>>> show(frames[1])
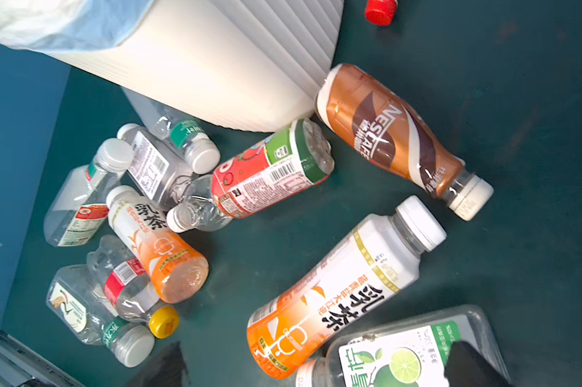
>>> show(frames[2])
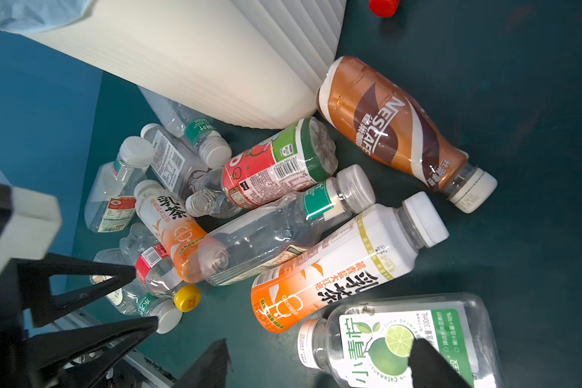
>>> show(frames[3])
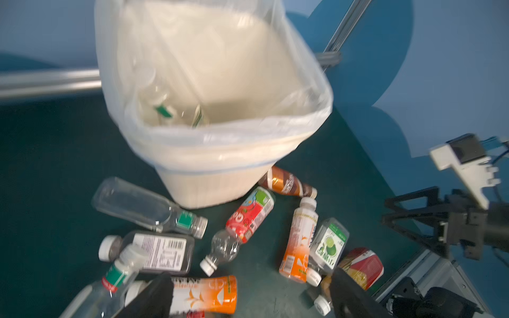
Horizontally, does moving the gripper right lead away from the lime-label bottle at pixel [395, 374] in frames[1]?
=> No
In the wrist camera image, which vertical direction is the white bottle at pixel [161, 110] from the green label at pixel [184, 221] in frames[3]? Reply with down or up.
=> Up
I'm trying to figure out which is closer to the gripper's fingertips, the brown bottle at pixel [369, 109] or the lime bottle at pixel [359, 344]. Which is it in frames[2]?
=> The lime bottle
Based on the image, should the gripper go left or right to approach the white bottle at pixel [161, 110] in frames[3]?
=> Left
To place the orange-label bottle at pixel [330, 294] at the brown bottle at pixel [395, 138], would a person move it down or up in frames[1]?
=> Up
